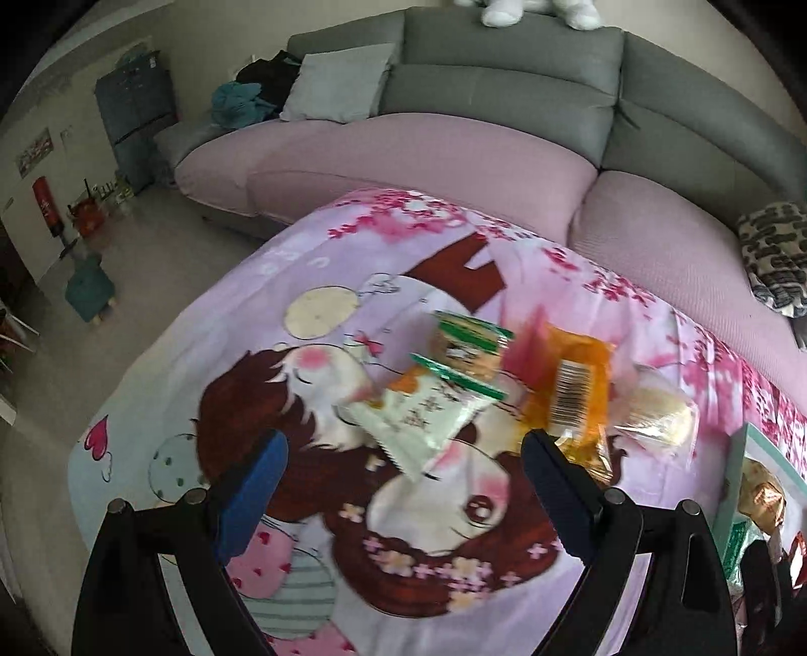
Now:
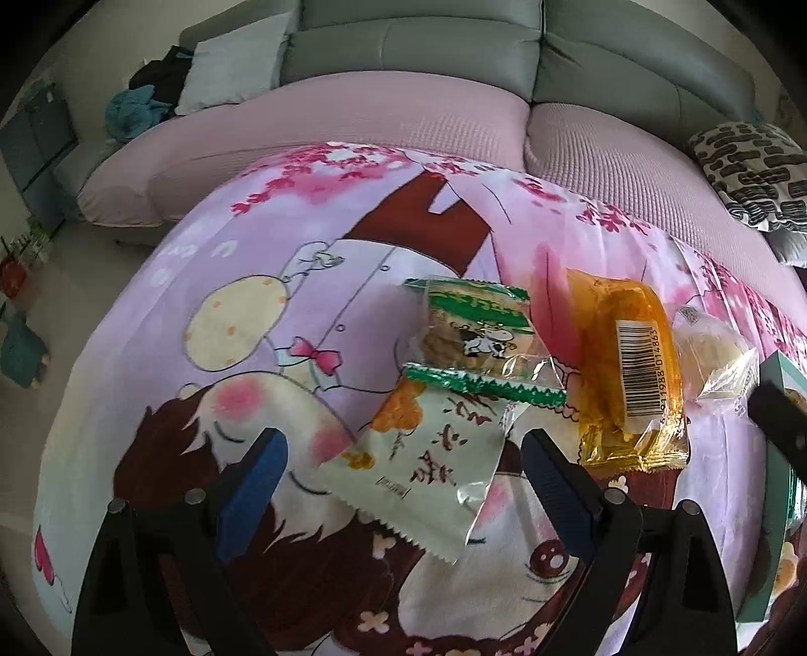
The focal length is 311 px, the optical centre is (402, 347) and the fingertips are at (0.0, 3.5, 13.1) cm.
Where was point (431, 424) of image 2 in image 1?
[423, 393]
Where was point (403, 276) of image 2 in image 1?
[434, 308]
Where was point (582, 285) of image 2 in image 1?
[554, 336]
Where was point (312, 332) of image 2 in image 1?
[369, 330]
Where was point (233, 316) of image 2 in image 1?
[319, 308]
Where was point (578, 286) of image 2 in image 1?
[552, 336]
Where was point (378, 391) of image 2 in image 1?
[399, 372]
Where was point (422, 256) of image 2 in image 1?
[450, 297]
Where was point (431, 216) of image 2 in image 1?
[466, 270]
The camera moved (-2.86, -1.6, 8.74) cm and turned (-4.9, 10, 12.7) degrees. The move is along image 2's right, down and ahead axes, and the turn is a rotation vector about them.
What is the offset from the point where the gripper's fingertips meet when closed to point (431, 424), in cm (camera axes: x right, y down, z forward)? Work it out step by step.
Same point in image 1: (423, 393)
Lens distortion: small
Corrected for the turn = (423, 393) rotated by (4.9, -10, -12.7) degrees = (376, 367)
Shift in y = 367 - 424 = -57 px
Pixels from centre = 367 - 347 = 20 px
Depth = (focal length * move down - pixels from centre * move ahead) / shift = (311 * (-1.6) - 20 * 8.74) / (-57) = (-497.6 - 174.8) / (-57) = -672.4 / (-57) = 11.8 cm
Right of the camera = (x - centre x) * depth / focal length = (431 - 402) * 11.8 / 311 = 1.1 cm
Down from the camera = (y - centre y) * depth / focal length = (424 - 347) * 11.8 / 311 = 2.9 cm
From the fingertips = (right, down, depth) - fingertips = (1.1, 2.9, 11.8) - (0.0, 3.5, 13.1) = (1.1, -0.6, -1.3) cm
Between the fingers? yes
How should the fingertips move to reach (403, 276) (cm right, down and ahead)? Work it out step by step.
Same point in image 1: (434, 308)
Lens distortion: small
Corrected for the turn = (434, 308) rotated by (4.9, -10, -12.7) degrees = (368, 281)
Shift in x = 368 - 403 = -35 px
Pixels from centre = 368 - 402 = -34 px
Depth = (focal length * move right - pixels from centre * move ahead) / shift = (311 * (-2.86) - (-34) * 8.74) / (-35) = (-889.46 - (-297.16)) / (-35) = -592.3 / (-35) = 16.9 cm
Right of the camera = (x - centre x) * depth / focal length = (403 - 402) * 16.9 / 311 = 0.1 cm
Down from the camera = (y - centre y) * depth / focal length = (276 - 347) * 16.9 / 311 = -3.9 cm
From the fingertips = (right, down, depth) - fingertips = (0.1, -3.9, 16.9) - (0.0, 3.5, 13.1) = (0.1, -7.4, 3.8) cm
Between the fingers? no
